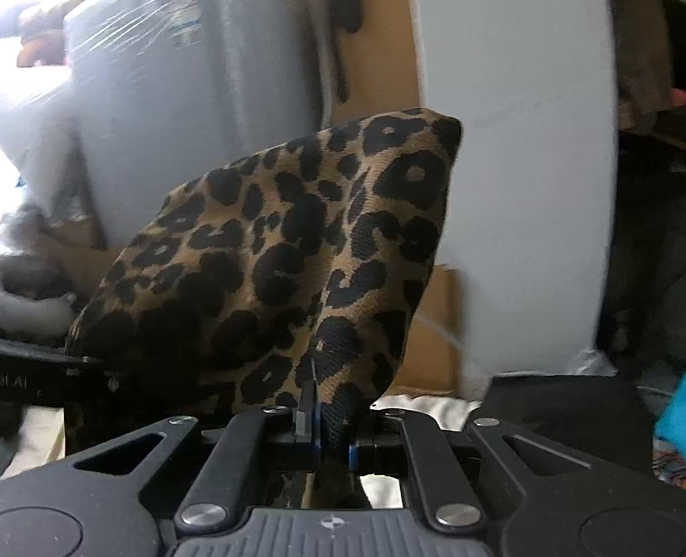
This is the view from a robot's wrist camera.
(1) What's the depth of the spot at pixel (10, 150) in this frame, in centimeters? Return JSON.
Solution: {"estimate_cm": 76.0}
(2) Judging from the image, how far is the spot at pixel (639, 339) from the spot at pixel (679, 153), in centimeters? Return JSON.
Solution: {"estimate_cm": 33.3}
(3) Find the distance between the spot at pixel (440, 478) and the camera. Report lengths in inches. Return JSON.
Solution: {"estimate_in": 2.6}
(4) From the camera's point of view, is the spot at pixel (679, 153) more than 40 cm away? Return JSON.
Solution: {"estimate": true}
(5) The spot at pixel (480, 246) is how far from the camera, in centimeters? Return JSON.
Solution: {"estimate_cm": 53.5}
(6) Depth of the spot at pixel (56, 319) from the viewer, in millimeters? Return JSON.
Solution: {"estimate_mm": 797}
